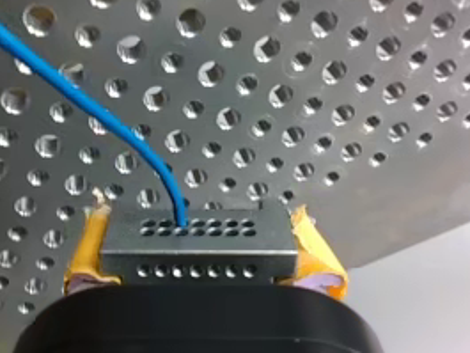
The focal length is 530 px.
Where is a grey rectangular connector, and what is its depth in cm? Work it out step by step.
Pixel: (233, 249)
Edges: (101, 249), (292, 243)
Size in the image = √((292 − 101)² + (249 − 243)²) = 191 px
Physical size ≈ 4.0 cm
Depth = focal length × physical size / size in the image = 530 × 4.0 / 191 = 11.1 cm
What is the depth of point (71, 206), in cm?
20.3
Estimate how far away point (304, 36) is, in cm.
17.8
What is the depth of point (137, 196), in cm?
20.6
